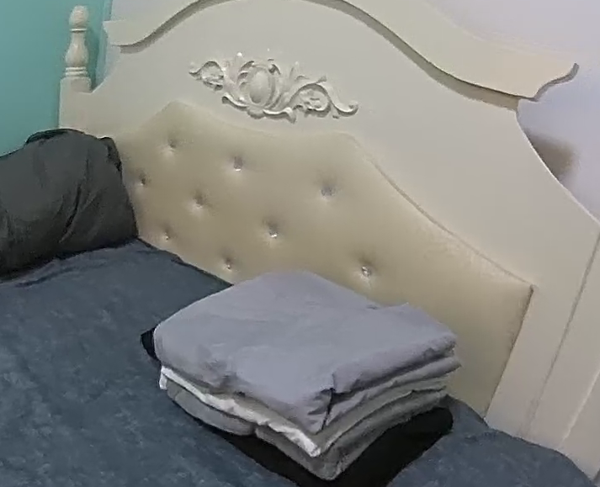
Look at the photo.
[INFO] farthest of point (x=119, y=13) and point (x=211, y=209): point (x=119, y=13)
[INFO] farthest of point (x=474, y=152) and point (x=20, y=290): point (x=20, y=290)
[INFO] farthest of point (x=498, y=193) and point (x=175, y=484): point (x=498, y=193)
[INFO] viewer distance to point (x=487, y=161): 64.2 cm
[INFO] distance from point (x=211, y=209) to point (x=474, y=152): 49.7 cm
